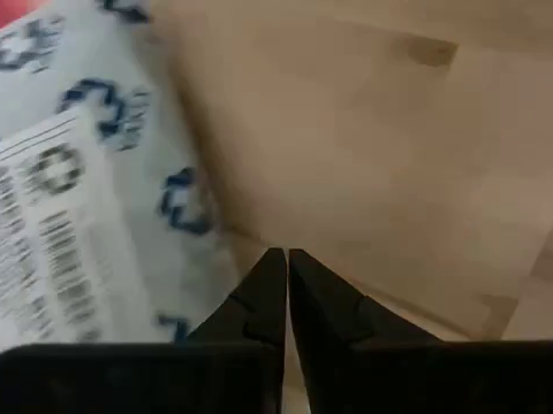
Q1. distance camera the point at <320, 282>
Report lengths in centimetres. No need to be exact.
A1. Around 8 cm

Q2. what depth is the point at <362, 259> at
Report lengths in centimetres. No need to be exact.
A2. Around 13 cm

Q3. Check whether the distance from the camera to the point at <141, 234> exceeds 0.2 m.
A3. No

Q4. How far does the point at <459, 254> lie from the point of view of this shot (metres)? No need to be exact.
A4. Around 0.12 m

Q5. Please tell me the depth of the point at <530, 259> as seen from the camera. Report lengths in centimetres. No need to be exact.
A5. Around 12 cm

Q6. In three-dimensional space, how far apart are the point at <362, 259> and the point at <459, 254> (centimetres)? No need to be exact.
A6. Around 3 cm

